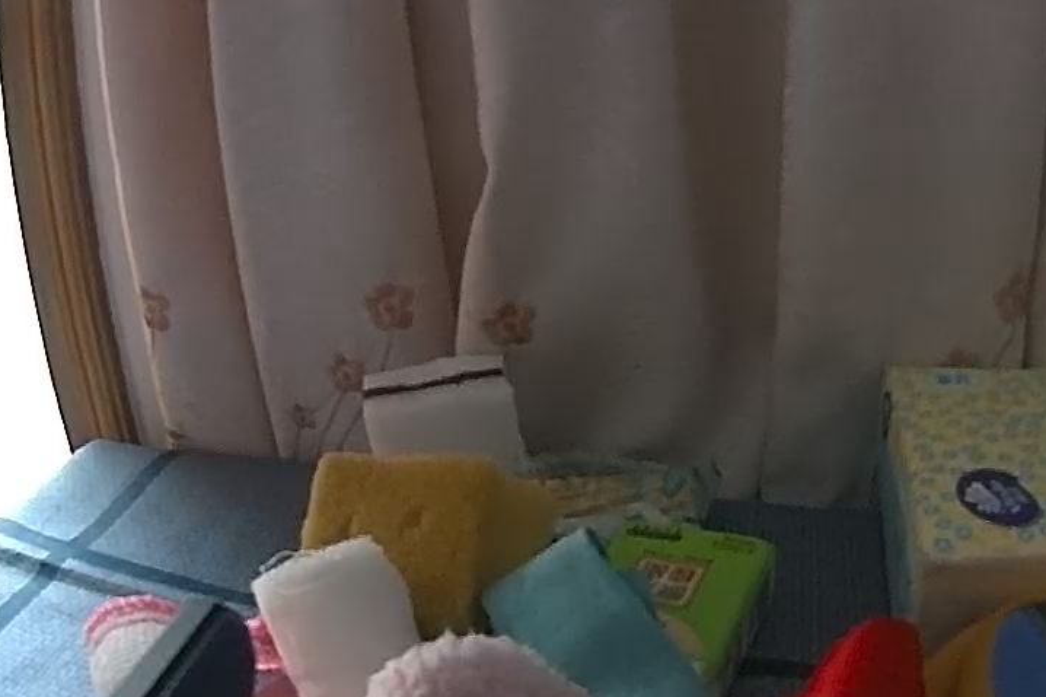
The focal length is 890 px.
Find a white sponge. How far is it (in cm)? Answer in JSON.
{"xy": [440, 403], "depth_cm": 30.2}
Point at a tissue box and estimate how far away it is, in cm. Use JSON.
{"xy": [1039, 509], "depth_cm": 22.8}
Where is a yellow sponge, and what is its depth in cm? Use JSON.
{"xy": [413, 525], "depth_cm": 22.2}
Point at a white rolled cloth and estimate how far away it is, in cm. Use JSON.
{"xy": [341, 611], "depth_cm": 18.9}
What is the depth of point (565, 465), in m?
0.324
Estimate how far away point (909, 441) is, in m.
0.276
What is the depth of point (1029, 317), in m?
0.321
